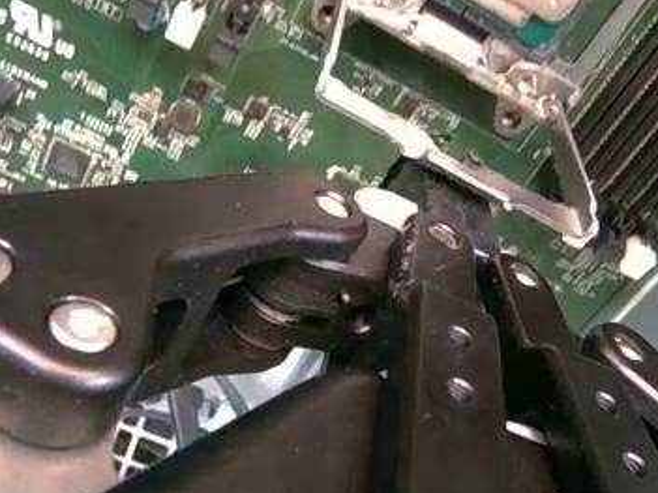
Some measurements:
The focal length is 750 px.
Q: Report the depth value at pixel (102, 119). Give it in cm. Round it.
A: Estimated at 21 cm.
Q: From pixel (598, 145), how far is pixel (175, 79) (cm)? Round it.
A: It's about 12 cm.
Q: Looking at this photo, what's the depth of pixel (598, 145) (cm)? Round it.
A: 20 cm from the camera.
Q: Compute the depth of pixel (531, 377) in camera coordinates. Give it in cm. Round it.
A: Maybe 10 cm.
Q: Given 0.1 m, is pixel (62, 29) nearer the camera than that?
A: no
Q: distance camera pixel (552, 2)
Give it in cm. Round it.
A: Maybe 17 cm.
